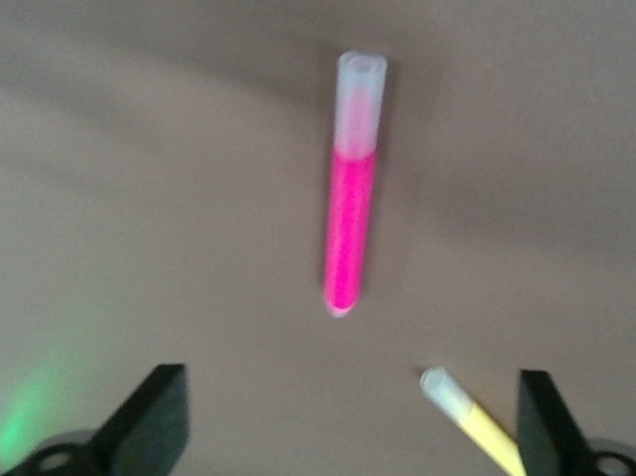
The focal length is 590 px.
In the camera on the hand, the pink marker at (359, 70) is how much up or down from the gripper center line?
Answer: 9.7 cm up.
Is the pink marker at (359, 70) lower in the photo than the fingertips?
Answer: No.
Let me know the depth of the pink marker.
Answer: Looks like 19.6 cm.
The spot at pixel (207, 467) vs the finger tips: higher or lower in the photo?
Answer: The spot at pixel (207, 467) is lower in the photo.
